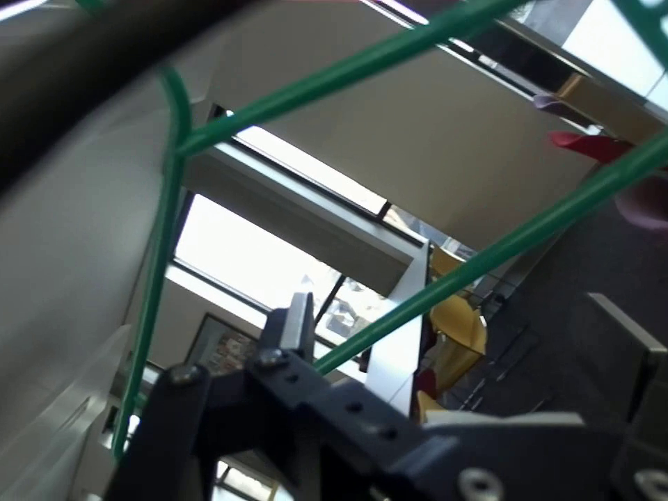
Comparing the spot at (543, 186) with the spot at (646, 279), the nearer to the camera is the spot at (646, 279).
The range from the camera to the spot at (4, 330) is 3.00 metres.
Of the spot at (662, 180) and the spot at (506, 325), the more distant from the viewpoint is the spot at (506, 325).
In this image, the depth of the spot at (630, 262) is roughly 2.51 metres.
From the viewpoint of this photo, the spot at (48, 318) is 3.39 metres away.
